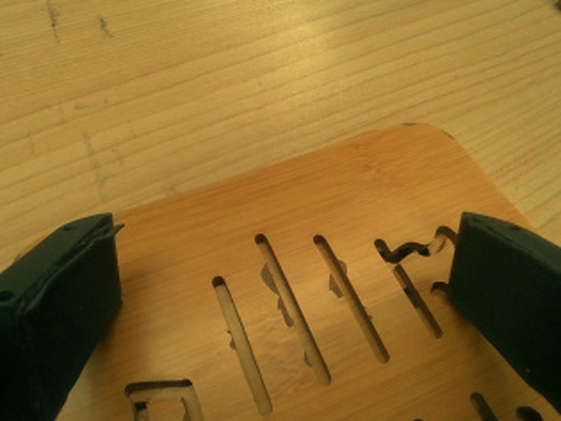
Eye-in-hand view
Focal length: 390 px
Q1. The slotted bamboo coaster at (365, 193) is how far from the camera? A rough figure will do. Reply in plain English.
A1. Roughly 12 cm.

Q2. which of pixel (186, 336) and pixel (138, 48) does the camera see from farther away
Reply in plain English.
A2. Pixel (138, 48) is deeper.

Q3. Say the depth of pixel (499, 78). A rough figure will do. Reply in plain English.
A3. It's roughly 16 cm from the lens.

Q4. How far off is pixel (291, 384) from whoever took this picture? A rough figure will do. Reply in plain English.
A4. Roughly 9 cm.

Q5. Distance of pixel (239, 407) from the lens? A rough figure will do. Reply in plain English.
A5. Around 9 cm.

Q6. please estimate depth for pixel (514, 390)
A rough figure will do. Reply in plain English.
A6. I'd say 9 cm.

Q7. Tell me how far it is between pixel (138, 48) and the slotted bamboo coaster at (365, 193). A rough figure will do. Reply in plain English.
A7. It's about 11 cm.

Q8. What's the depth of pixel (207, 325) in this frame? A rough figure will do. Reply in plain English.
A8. Maybe 10 cm.

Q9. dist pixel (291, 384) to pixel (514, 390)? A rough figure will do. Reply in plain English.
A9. Close to 5 cm.

